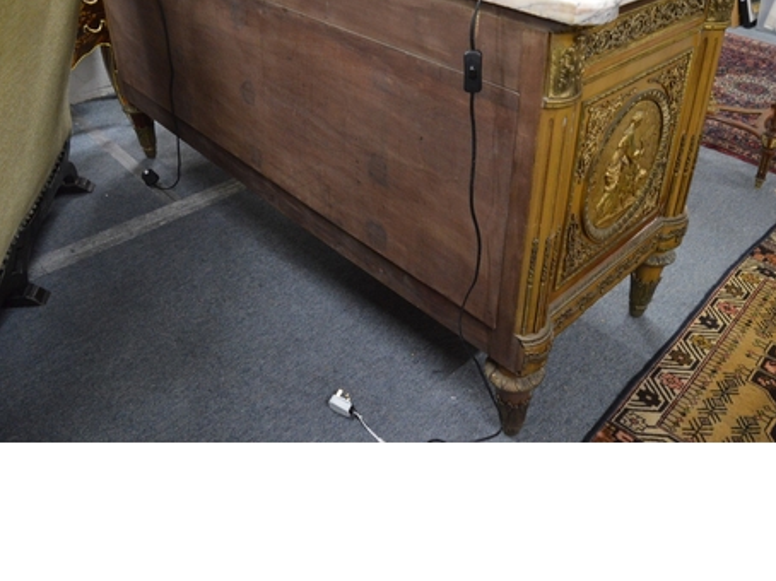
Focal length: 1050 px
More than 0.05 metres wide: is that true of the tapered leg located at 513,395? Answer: yes
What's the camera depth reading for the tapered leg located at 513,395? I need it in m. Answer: 2.16
